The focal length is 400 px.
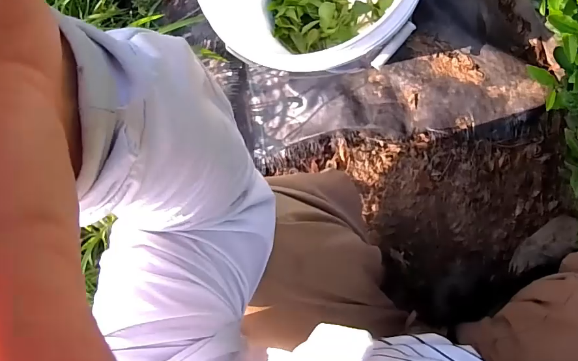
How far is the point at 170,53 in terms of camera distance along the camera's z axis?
153 millimetres

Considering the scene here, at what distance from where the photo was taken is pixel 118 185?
139 mm

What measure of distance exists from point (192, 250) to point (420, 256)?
49.7cm

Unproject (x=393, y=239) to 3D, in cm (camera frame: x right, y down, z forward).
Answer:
(17.1, 9.7, 63.9)

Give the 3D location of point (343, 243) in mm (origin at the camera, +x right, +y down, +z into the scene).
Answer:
(47, 55, 346)

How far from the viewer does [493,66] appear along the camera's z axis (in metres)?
0.550

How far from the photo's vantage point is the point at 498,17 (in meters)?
0.569

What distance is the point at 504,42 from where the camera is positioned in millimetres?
575

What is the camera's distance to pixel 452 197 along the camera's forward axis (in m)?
0.607

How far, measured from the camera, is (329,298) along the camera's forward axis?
0.340 metres

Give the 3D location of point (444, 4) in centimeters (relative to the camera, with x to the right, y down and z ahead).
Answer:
(24.3, -28.2, 55.8)

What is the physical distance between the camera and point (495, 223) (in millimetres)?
598

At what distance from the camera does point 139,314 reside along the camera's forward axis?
0.201 metres
